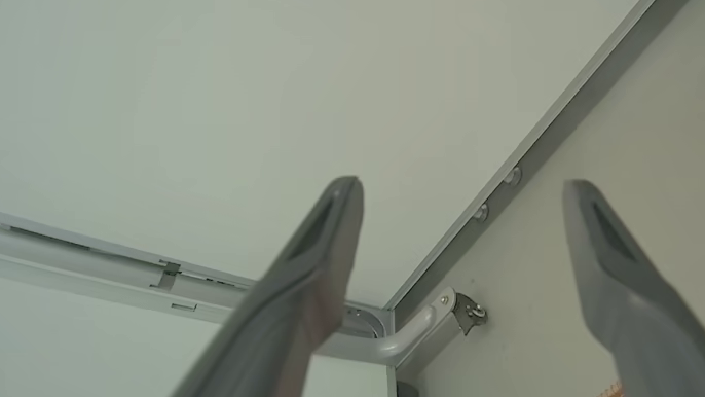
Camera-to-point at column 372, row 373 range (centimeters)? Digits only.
110.6
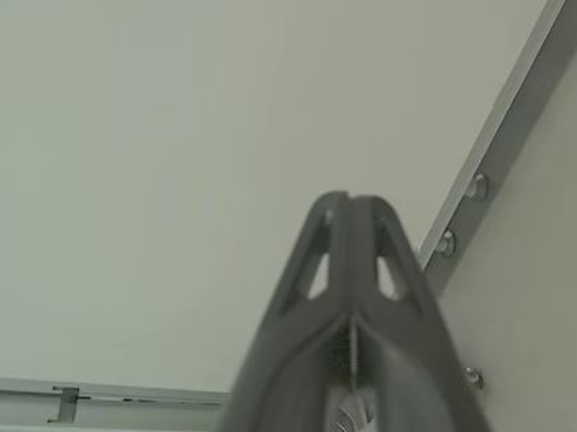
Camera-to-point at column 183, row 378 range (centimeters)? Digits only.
113.7
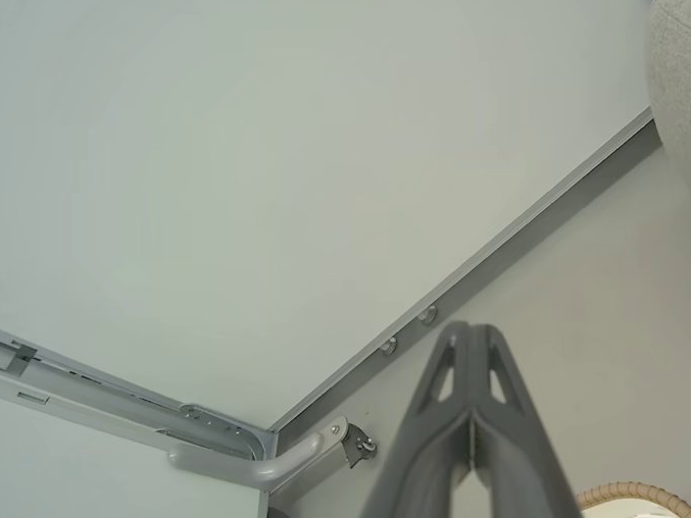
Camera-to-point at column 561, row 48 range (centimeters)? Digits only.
69.8
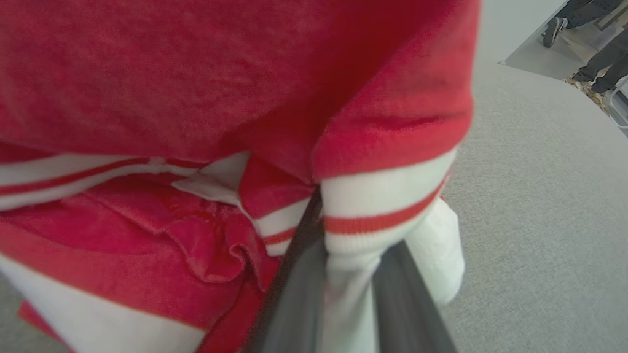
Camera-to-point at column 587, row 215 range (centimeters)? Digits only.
31.5
